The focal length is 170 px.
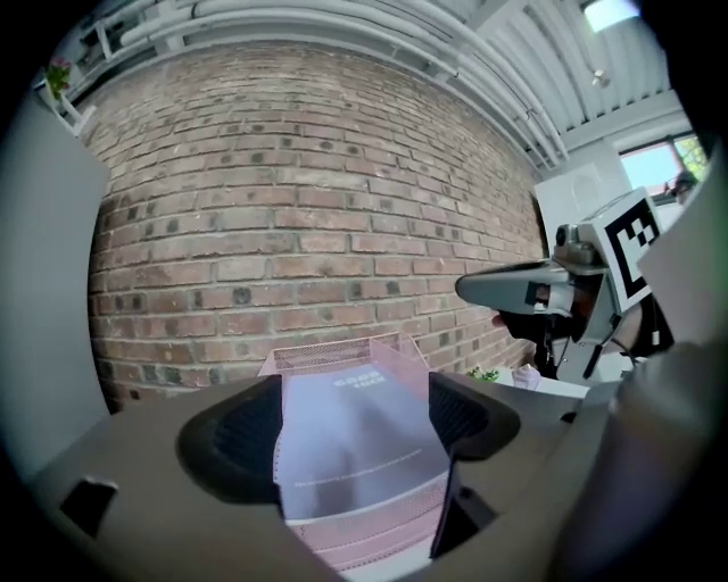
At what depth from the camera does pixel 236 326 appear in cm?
31.6

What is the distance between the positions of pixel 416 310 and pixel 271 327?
379 mm

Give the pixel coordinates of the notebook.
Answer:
[358, 438]

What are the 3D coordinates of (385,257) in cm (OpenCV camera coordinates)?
(5.8, -8.9, 44.5)

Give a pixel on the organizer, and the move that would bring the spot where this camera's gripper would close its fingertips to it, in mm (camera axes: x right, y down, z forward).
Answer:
[342, 354], offset (-56, 97, 283)

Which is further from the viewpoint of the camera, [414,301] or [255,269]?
[414,301]

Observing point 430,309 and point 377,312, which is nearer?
point 377,312

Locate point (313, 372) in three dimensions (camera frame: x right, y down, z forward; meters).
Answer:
(-0.115, 0.190, 0.370)

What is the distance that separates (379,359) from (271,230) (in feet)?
1.260

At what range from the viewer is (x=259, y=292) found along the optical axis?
1.106ft

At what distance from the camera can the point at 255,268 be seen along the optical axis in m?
0.335

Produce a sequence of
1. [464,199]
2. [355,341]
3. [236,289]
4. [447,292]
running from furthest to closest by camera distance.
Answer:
[464,199], [447,292], [355,341], [236,289]

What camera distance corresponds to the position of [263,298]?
340 mm

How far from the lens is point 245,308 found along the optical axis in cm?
32.5

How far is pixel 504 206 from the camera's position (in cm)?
73.5

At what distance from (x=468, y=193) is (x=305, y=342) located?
81.8cm

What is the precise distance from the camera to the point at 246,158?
0.321 metres

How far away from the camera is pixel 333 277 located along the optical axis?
397 mm

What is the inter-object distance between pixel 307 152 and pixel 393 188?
263 mm
